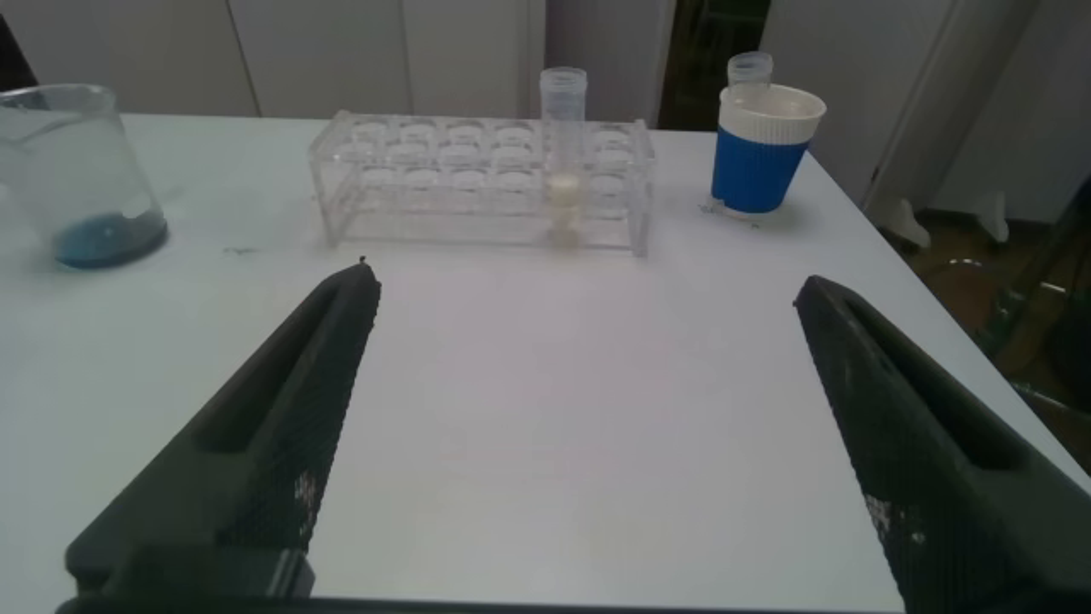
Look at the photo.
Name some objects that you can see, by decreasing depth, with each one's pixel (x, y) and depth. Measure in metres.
- blue paper cup: [762, 140]; 0.406 m
- clear plastic tube rack: [377, 178]; 0.395 m
- clear plastic test tube: [563, 91]; 0.355 m
- clear beaker: [67, 161]; 0.336 m

